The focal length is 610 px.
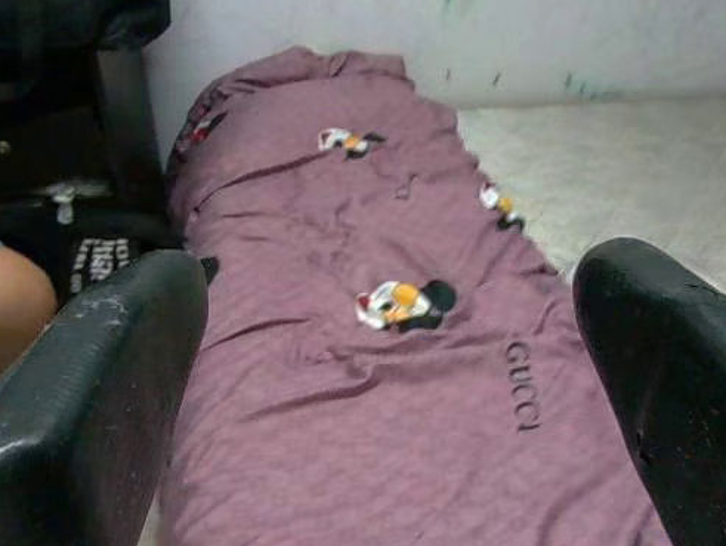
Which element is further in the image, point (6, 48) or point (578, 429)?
point (6, 48)

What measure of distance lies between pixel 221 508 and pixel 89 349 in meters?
0.484

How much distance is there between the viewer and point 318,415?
1.897ft

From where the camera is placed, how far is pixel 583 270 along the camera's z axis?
9.9cm

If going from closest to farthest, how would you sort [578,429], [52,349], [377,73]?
[52,349] < [578,429] < [377,73]

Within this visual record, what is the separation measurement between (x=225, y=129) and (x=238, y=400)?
2.160 ft

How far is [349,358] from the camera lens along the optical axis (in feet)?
2.082

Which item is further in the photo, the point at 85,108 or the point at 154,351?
the point at 85,108

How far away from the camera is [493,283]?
2.429 ft

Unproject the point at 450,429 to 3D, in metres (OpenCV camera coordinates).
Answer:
(0.081, 0.145, 0.563)

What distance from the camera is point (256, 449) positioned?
548 mm

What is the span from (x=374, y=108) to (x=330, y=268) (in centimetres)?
51.5

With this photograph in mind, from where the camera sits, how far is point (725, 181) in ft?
3.552

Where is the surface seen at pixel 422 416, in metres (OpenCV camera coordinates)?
(0.056, 0.136, 0.577)

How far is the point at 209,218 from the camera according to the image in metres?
0.915

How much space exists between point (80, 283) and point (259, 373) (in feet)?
1.702

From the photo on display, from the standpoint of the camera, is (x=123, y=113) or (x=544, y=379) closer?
(x=544, y=379)

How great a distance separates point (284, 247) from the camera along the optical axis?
82.4cm

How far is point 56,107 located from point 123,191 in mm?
171

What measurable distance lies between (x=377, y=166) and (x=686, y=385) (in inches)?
38.73

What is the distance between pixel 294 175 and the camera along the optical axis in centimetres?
99.9

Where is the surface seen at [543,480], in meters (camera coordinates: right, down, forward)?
(0.152, 0.175, 0.515)

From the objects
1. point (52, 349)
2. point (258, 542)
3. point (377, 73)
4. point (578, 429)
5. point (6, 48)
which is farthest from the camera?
point (377, 73)
